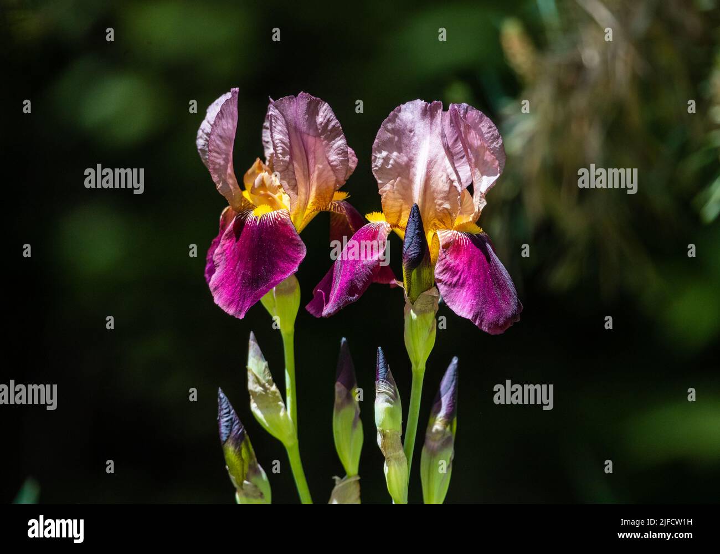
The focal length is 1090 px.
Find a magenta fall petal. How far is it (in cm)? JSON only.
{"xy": [254, 258], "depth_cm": 52.7}
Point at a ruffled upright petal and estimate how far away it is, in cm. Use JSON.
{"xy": [307, 153], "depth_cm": 54.3}
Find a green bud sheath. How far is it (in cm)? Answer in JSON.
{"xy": [391, 430], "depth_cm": 52.7}
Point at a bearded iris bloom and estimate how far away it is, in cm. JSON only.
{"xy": [443, 208], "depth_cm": 53.1}
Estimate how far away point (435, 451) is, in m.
0.543
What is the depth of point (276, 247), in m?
0.527
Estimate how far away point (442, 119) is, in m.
0.522
